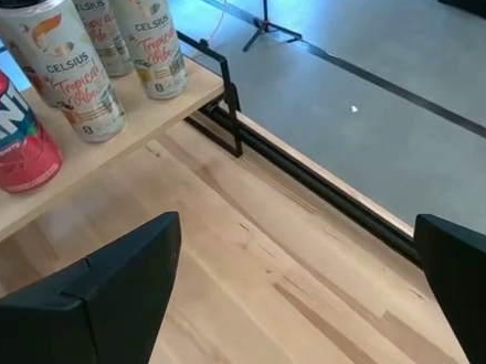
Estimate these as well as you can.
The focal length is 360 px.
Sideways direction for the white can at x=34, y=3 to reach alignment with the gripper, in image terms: right.
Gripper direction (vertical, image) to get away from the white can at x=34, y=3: down.
